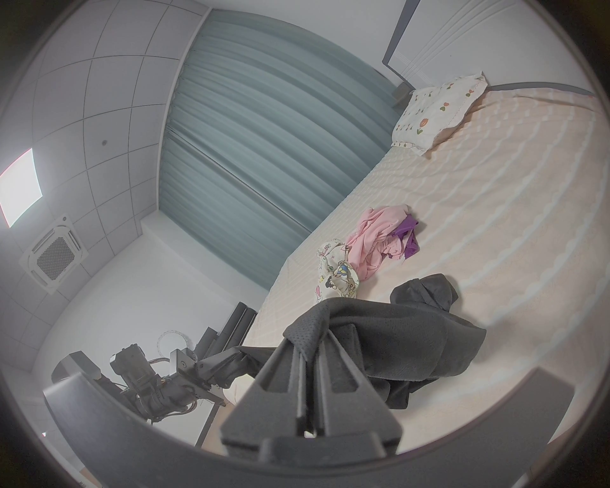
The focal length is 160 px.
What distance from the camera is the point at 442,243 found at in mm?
285

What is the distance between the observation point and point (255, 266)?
272.1 cm

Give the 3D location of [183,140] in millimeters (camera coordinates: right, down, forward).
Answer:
(-1596, -1384, 1647)

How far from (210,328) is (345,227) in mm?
2464

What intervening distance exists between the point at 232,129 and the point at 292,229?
4.494 feet

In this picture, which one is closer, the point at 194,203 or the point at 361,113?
the point at 361,113

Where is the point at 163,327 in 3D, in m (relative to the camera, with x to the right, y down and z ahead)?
(-2.200, 1.292, 1.911)

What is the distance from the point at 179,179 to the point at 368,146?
2583mm

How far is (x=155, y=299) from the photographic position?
6.717ft

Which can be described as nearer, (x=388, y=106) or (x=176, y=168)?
(x=388, y=106)

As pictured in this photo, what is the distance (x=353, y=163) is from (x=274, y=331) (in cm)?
153.1

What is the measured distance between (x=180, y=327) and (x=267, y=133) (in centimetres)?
298.1

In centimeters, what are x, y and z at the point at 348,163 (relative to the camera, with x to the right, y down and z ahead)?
(42.1, -78.5, 146.0)

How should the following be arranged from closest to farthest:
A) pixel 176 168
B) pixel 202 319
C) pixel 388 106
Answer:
pixel 388 106
pixel 176 168
pixel 202 319

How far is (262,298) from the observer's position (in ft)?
9.51

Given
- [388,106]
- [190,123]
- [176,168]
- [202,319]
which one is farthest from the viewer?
[202,319]

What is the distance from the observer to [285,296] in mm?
1028

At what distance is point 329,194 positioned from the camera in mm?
1696

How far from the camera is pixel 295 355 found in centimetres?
6.7

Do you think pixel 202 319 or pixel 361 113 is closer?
pixel 361 113

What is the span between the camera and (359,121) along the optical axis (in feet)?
3.99

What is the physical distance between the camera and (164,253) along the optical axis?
249.4cm

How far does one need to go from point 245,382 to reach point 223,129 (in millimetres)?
2225
